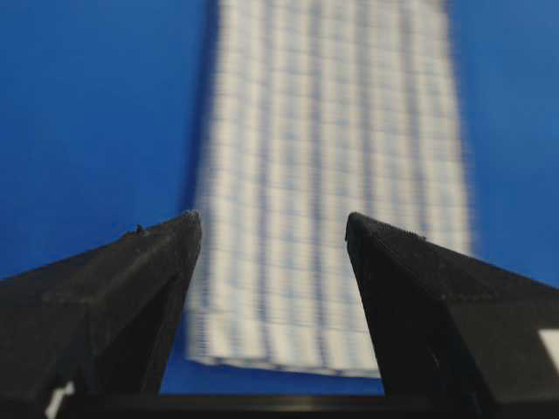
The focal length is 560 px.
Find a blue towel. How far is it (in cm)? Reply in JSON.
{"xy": [332, 175], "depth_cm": 28.3}
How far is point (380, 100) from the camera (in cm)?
29.8
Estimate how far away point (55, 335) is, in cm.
9.0
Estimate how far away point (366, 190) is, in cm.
28.5
